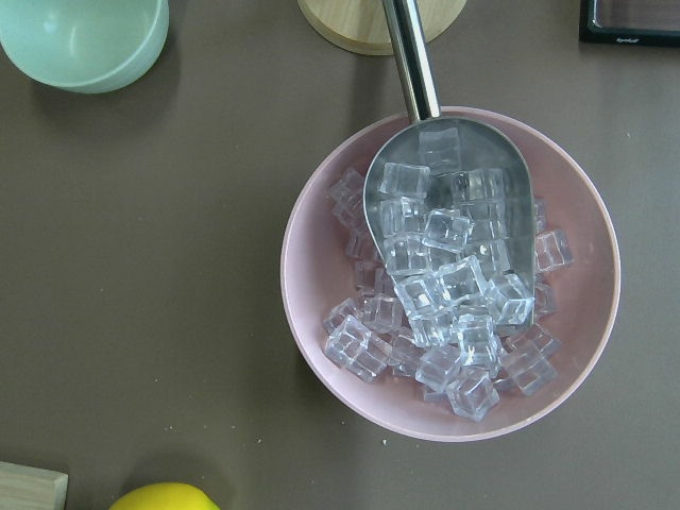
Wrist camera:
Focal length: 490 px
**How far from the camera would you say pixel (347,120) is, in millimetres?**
approx. 406 mm

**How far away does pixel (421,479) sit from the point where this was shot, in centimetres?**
approx. 37.6 cm

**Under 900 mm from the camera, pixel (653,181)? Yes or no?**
yes

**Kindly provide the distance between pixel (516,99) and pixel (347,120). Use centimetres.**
approx. 13.7 cm

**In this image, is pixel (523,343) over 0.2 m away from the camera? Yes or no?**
yes

